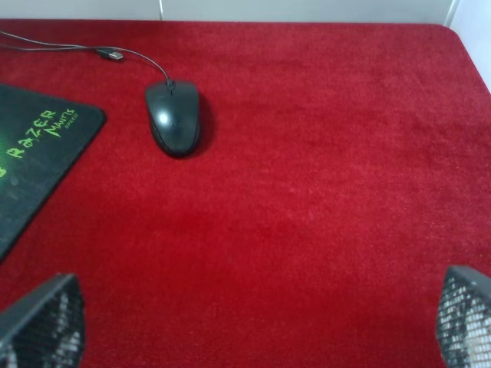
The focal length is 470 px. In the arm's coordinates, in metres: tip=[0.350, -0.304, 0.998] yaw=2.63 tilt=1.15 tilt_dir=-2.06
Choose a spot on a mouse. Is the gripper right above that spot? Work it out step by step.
Mouse: at (173, 100)
Where the gripper would land: below the image
Offset right in the image: about -0.075 m
Offset up in the image: about 0.338 m
Image right, in the arm's axes = (cos(yaw), sin(yaw)) = (cos(2.63), sin(2.63)) = (-0.872, 0.490)
Image up, in the arm's axes = (-sin(yaw), cos(yaw)) = (-0.490, -0.872)
Move = offset right * image right + offset up * image up = -0.075 * (-0.872, 0.490) + 0.338 * (-0.490, -0.872) = (-0.100, -0.331) m
Target = tip + move = (0.350, -0.304) + (-0.100, -0.331) = (0.250, -0.635) m
Length of the move = sqrt((-0.100)^2 + (-0.331)^2) = 0.346 m
Lined up (within 0.02 m)? 0.346 >= 0.02, so no
